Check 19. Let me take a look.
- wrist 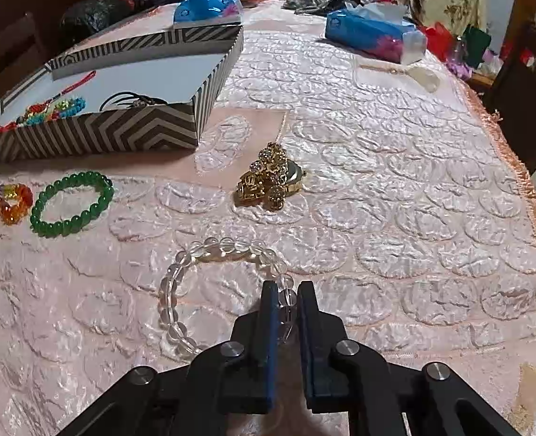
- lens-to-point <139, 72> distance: 12.1 in
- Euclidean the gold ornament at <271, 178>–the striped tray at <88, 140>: 5.7 in
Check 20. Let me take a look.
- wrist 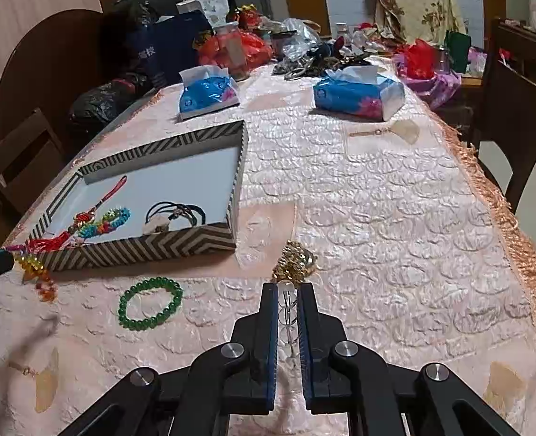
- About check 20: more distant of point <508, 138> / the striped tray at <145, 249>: Point <508, 138>
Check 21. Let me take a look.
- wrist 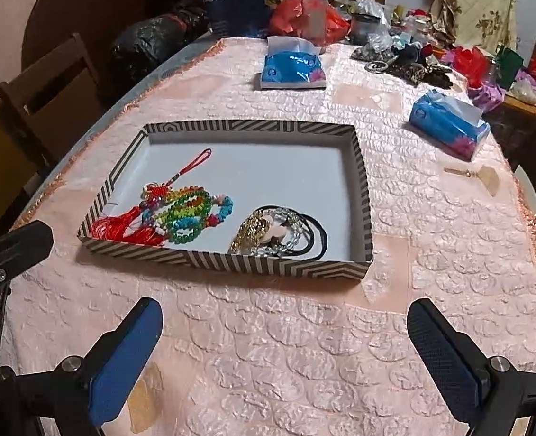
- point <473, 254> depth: 11.4 in
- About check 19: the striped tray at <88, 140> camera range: 7.4 in
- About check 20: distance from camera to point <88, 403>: 6.8 in
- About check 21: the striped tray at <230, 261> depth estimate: 11.0 in
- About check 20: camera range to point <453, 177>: 11.3 in
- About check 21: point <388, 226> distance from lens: 12.8 in
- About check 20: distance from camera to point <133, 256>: 11.1 in
